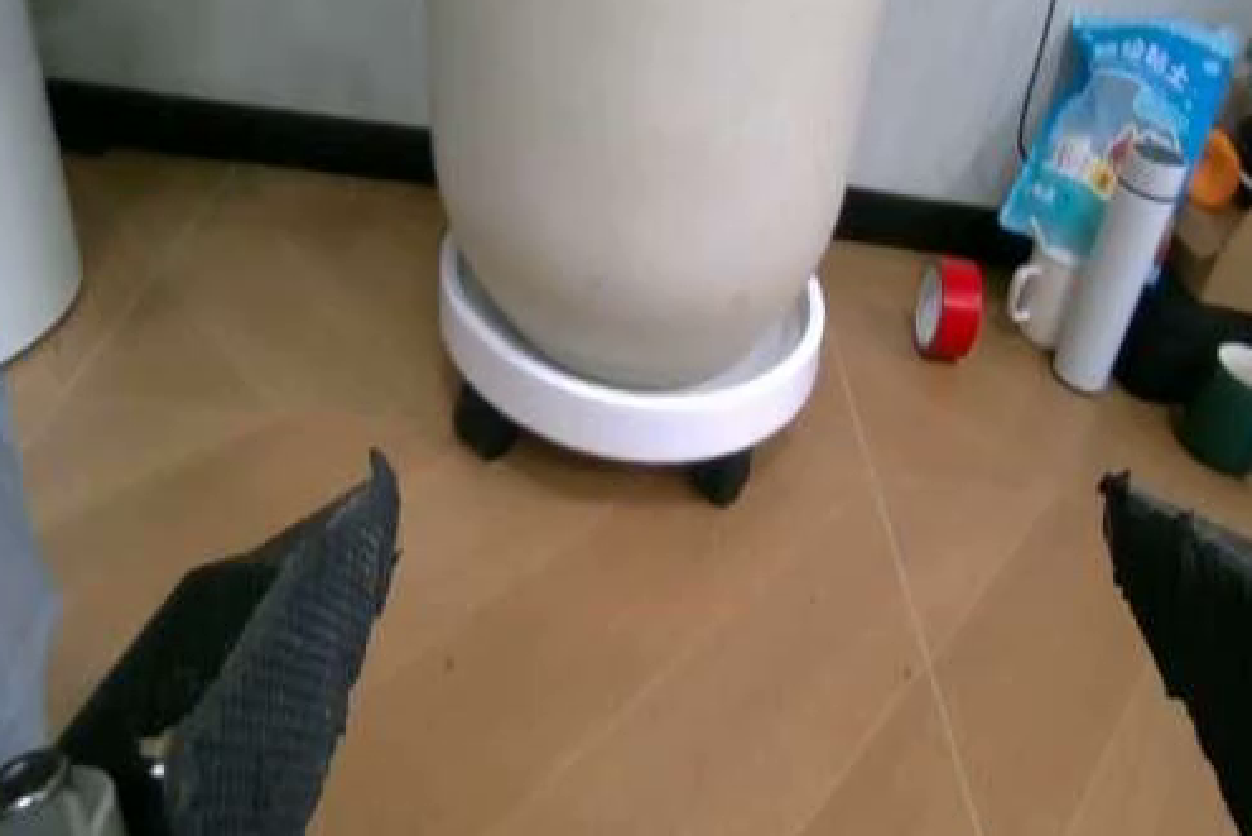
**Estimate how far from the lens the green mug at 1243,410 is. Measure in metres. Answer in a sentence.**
The camera is separated from the green mug at 1243,410 by 0.895 metres.

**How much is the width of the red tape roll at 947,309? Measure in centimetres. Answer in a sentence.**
The span of the red tape roll at 947,309 from edge to edge is 8.2 centimetres.

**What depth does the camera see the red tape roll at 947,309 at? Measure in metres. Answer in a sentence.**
Looking through the camera, the red tape roll at 947,309 is about 0.964 metres away.

